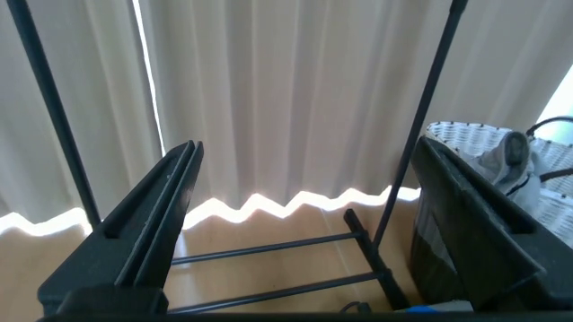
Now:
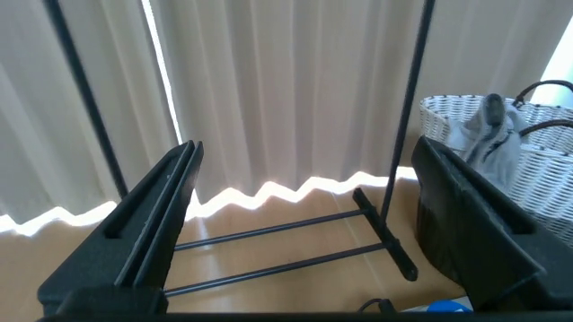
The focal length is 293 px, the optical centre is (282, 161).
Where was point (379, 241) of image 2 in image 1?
[370, 270]
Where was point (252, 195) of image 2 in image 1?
[237, 207]
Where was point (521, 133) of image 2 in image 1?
[542, 177]
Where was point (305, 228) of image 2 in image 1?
[293, 249]
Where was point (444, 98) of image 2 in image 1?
[450, 124]
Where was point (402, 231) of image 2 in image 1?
[395, 261]
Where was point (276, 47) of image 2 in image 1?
[276, 54]
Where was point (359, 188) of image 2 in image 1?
[351, 209]
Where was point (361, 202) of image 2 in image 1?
[353, 225]
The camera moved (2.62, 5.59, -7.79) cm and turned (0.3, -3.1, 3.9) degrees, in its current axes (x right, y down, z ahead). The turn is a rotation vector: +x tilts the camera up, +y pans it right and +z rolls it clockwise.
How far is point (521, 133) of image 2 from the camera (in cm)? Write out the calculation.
In image 1: (542, 177)
Lens distortion: too large to triangulate
Depth: about 57.7 cm
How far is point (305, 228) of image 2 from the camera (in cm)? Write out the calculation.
In image 1: (293, 249)
Lens distortion: small
With the camera's turn undone = (293, 249) rotated by (-0.3, 3.1, -3.9) degrees = (315, 250)
Shift in y = 250 - 228 = 22 px
Pixels from centre = 250 - 161 = 89 px
Depth = (focal length * move down - pixels from centre * move ahead) / shift = (293 * 5.59 - 89 * (-7.79)) / 22 = (1637.87 - (-693.31)) / 22 = 2331.18 / 22 = 106.0 cm
